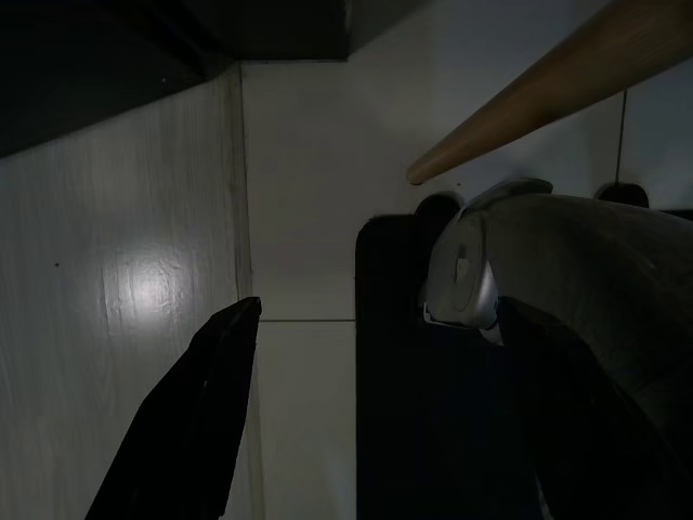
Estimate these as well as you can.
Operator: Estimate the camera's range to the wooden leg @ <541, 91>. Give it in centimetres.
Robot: approximately 17.2 centimetres
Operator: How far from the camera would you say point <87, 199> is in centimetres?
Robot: approximately 53.0 centimetres
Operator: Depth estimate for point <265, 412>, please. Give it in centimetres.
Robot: approximately 57.7 centimetres
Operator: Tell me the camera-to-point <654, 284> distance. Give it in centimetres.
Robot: approximately 11.8 centimetres
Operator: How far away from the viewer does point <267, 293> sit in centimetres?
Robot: approximately 55.2 centimetres
